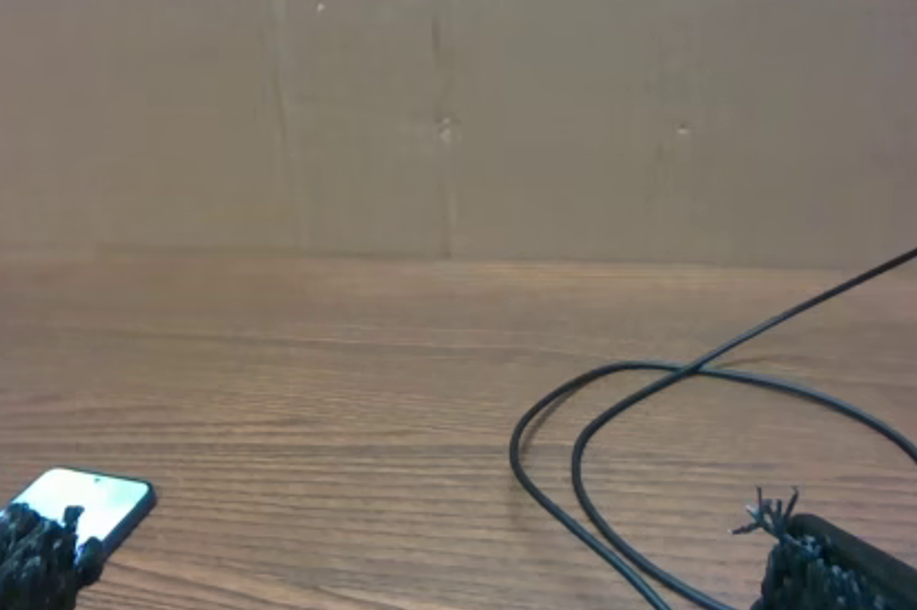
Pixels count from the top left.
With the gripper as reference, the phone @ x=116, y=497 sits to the left.
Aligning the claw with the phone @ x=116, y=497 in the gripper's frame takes 6.4 in left and 7.2 in down.
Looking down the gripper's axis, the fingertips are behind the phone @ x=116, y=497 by 8.8 in.
